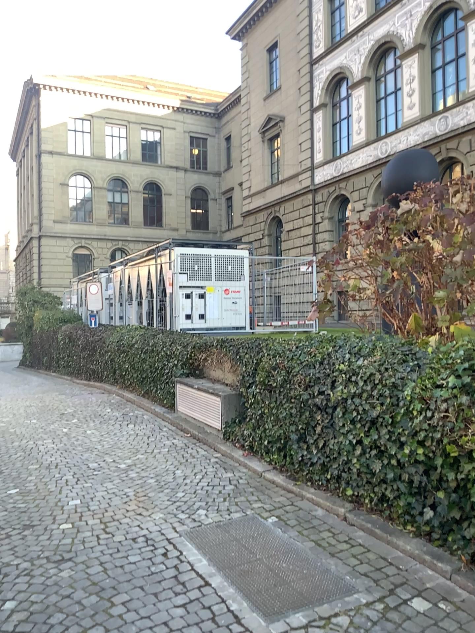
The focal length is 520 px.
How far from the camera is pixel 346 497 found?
427 centimetres

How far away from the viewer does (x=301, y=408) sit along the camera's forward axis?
493 cm

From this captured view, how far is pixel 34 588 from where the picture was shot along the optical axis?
10.3 ft

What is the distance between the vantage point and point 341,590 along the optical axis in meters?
3.04

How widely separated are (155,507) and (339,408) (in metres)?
1.74

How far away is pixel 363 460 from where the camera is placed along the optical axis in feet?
13.4

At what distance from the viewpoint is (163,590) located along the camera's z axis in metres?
3.11

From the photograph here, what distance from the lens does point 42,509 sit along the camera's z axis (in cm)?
437

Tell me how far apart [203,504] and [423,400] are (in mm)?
2031

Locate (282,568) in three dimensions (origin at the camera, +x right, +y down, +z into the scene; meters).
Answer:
(0.29, 1.63, 3.30)

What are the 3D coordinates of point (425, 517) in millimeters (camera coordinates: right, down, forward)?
(1269, 1392, 3523)

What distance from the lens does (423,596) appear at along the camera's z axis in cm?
296

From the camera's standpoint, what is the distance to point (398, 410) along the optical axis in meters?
3.76

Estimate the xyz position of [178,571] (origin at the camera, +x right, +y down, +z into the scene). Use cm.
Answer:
(-37, 166, 333)
